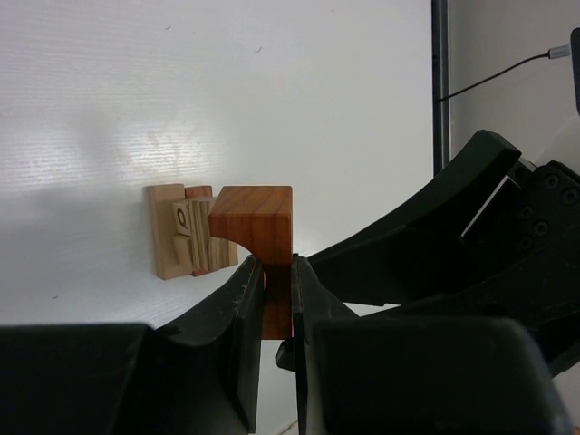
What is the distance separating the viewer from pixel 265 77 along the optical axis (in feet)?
1.34

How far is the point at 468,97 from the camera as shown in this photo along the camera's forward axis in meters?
0.84

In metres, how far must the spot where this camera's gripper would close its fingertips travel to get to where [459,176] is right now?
0.09

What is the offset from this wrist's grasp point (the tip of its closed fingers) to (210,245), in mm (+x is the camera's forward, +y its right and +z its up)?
(148, -63, -4)

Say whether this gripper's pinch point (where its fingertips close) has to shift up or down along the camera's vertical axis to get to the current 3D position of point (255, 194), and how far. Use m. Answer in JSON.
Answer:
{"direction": "up", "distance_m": 0.028}

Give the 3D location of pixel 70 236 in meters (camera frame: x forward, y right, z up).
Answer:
(0.288, -0.183, -0.016)

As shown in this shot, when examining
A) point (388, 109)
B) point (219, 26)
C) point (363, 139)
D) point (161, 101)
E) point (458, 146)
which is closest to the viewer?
point (161, 101)

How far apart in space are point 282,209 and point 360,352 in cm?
9.9

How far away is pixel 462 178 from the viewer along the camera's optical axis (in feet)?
0.51

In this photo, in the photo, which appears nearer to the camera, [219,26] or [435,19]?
[219,26]

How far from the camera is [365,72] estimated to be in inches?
21.15

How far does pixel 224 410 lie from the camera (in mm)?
68

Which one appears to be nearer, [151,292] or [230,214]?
[230,214]

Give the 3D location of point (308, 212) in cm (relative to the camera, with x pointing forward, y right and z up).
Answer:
(47.8, 2.0, 0.7)

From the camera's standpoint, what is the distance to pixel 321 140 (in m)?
0.48

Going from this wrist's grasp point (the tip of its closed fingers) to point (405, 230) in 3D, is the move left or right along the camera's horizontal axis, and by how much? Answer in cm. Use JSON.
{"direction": "right", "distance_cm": 5.7}

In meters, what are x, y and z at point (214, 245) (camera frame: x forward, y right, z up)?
(0.299, -0.067, -0.023)

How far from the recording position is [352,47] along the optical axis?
512mm

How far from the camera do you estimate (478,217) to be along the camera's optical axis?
6.49 inches

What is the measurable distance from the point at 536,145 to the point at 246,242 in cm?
85.0

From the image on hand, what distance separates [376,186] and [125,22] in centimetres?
41.3

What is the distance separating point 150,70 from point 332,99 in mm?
252

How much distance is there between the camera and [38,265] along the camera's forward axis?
275mm

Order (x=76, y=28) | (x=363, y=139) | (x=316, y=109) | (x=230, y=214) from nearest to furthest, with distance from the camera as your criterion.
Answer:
(x=230, y=214), (x=76, y=28), (x=316, y=109), (x=363, y=139)

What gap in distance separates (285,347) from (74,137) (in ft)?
0.83

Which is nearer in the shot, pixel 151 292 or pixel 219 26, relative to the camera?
pixel 151 292

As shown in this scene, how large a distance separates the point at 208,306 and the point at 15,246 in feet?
0.84
